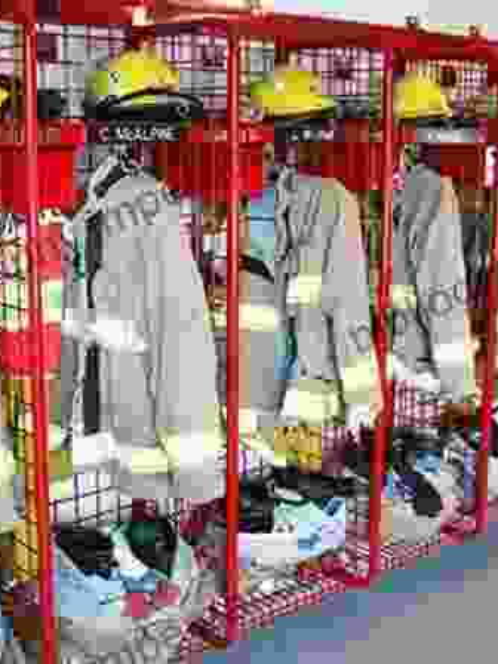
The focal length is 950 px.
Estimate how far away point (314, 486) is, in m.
3.801
